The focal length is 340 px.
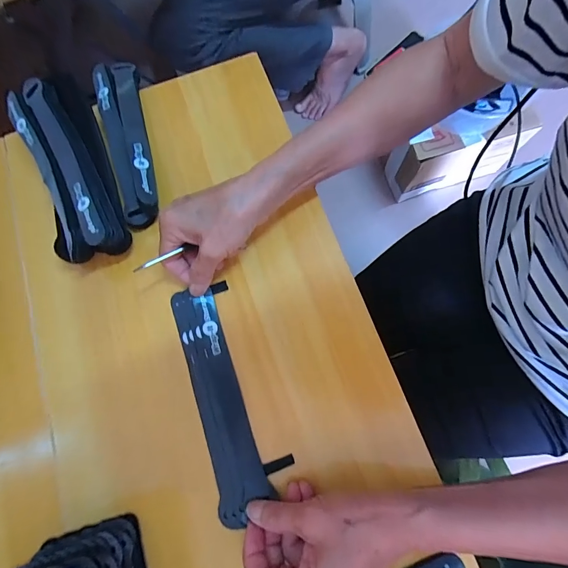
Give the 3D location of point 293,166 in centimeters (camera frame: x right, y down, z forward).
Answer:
(0.8, -9.4, 27.4)

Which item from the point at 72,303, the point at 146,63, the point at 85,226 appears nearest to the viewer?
the point at 85,226

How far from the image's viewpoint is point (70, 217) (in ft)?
1.006

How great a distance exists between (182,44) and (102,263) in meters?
0.557

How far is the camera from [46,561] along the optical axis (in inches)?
9.60

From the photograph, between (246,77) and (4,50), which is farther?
(4,50)

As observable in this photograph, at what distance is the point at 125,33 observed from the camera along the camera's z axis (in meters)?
0.924

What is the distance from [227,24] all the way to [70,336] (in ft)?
2.168

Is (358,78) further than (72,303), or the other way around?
(358,78)

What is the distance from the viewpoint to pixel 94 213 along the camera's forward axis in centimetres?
30.2

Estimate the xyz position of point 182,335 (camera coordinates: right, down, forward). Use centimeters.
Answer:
(-9.2, 4.6, 31.2)

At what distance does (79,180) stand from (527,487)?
1.421 feet

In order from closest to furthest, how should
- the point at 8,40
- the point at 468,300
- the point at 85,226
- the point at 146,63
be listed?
1. the point at 85,226
2. the point at 468,300
3. the point at 8,40
4. the point at 146,63

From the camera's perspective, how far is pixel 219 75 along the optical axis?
0.383 m

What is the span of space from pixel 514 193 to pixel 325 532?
1.196ft

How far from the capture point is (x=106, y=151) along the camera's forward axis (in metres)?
0.361

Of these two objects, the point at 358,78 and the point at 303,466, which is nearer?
the point at 303,466

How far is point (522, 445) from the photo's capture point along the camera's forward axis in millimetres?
394

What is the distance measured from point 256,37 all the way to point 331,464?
0.794 metres

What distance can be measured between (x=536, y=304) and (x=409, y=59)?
25.3 cm

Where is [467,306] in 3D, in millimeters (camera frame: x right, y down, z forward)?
(245, 30, 462)

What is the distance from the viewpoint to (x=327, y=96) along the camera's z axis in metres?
0.910

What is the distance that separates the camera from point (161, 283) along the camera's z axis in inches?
13.08
